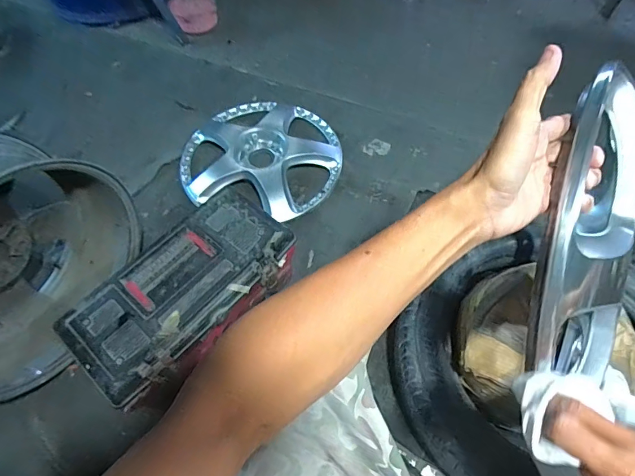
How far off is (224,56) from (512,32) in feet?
3.61

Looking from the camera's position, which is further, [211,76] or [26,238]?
[211,76]

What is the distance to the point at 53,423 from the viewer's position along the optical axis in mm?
814

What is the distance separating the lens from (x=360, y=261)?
0.972 feet

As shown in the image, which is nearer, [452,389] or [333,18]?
[452,389]

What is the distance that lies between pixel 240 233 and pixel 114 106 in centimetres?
78.5

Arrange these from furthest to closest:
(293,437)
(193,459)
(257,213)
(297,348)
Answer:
(257,213) > (293,437) > (297,348) > (193,459)

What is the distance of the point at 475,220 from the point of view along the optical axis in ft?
0.99

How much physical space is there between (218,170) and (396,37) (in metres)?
0.93

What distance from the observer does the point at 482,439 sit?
606 mm

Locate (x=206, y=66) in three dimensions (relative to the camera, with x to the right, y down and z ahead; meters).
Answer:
(-0.376, -0.578, 1.334)

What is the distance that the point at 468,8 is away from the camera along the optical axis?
61.44 inches

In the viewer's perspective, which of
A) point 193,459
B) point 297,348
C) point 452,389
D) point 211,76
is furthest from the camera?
point 211,76

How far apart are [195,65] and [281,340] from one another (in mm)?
1279

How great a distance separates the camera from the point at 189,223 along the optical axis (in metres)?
0.77

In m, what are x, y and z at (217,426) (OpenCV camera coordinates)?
(-0.064, 0.121, 0.253)

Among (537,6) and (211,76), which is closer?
(211,76)

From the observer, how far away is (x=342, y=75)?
1377 millimetres

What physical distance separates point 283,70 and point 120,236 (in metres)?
0.85

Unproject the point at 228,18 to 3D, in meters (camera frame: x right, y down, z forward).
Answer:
(-0.336, -0.830, 1.492)

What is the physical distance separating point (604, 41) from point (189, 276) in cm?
166.0

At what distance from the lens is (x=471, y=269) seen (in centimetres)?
76.8

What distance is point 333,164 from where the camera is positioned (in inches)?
42.46
